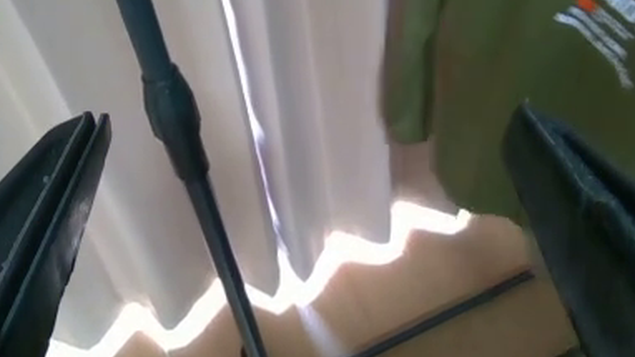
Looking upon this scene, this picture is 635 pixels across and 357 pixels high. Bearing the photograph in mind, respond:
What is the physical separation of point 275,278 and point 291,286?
0.079 m

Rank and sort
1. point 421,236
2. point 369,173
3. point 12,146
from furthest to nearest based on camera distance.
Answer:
point 421,236, point 369,173, point 12,146

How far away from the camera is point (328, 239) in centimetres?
98.7

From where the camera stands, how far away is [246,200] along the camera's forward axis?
2.528 feet

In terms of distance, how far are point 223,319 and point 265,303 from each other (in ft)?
0.312

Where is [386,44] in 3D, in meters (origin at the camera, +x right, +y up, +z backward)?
(0.081, 0.163, -0.655)

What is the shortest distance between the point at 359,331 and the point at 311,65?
58.8 cm

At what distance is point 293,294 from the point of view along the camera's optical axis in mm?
1046

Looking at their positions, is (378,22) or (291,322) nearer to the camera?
(378,22)

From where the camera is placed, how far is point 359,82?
68.9cm

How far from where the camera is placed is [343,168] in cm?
81.7

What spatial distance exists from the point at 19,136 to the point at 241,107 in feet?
0.815

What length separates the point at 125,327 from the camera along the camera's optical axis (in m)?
0.984

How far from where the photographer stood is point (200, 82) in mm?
588

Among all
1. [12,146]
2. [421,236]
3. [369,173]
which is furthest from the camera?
[421,236]

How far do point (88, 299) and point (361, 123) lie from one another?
1.779ft

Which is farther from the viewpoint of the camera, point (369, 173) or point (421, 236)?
point (421, 236)

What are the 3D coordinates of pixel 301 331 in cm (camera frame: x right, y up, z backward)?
(-3.3, -29.1, -105.0)

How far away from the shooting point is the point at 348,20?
2.009 feet

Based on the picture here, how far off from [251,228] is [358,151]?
198 mm

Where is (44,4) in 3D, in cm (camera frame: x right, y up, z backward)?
(-25.1, 16.0, -46.6)

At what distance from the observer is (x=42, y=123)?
548 millimetres

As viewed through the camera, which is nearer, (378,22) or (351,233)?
(378,22)
